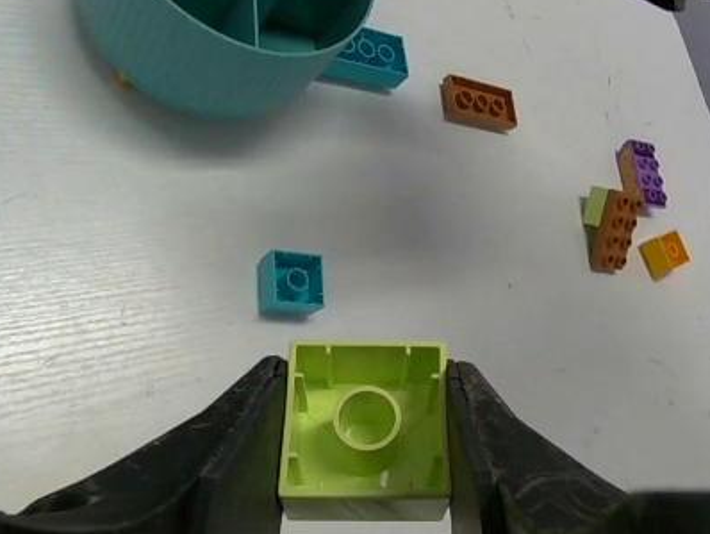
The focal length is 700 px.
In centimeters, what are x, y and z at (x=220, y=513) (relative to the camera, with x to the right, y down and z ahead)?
(-1.7, 3.1, 8.7)

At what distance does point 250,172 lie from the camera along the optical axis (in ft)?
1.42

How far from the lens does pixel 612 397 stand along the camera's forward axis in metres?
0.54

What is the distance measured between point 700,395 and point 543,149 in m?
0.26

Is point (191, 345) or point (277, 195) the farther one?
point (277, 195)

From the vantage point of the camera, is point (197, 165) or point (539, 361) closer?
point (197, 165)

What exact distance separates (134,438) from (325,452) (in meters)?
0.24

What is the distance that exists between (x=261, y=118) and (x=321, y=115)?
4.6 cm

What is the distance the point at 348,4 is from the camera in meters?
0.41

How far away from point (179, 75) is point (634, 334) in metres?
0.41

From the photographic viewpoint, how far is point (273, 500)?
0.400ft

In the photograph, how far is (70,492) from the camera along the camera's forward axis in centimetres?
8.2

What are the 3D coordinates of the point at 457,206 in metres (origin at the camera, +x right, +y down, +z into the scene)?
(0.075, -0.044, 0.512)

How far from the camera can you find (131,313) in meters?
0.37

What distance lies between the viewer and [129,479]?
0.277 ft

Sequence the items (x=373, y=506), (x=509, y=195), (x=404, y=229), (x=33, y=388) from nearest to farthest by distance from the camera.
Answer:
(x=373, y=506)
(x=33, y=388)
(x=404, y=229)
(x=509, y=195)

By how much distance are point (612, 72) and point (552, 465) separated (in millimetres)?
663

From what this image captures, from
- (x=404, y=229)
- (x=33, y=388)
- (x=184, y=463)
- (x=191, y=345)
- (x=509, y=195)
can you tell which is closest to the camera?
(x=184, y=463)

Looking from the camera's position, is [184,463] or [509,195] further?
[509,195]

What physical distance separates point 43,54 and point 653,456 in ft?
1.67

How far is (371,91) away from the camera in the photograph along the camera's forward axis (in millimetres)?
502

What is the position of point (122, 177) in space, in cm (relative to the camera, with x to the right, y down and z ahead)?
(-12.6, -4.8, 39.0)

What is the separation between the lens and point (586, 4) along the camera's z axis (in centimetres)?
68.2
